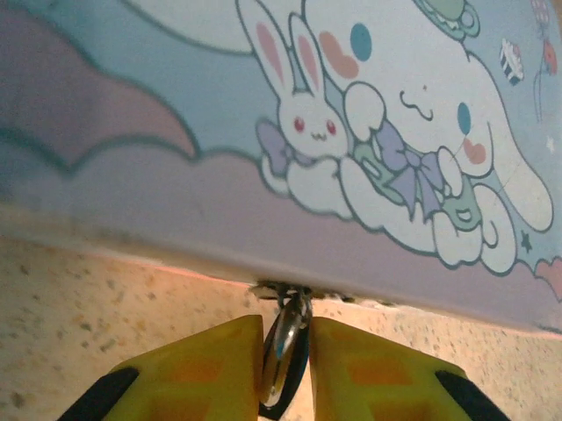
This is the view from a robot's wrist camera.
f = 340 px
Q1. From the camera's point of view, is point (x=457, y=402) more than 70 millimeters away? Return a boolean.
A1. false

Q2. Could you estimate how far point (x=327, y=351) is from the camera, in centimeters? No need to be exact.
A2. around 7 centimeters

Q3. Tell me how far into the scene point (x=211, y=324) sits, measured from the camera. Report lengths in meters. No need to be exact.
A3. around 0.11 meters

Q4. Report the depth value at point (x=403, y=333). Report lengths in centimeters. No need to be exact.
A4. around 16 centimeters

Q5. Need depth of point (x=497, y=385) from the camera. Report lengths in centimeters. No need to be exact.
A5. around 20 centimeters

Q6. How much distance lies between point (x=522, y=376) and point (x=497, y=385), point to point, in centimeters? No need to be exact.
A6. around 3 centimeters

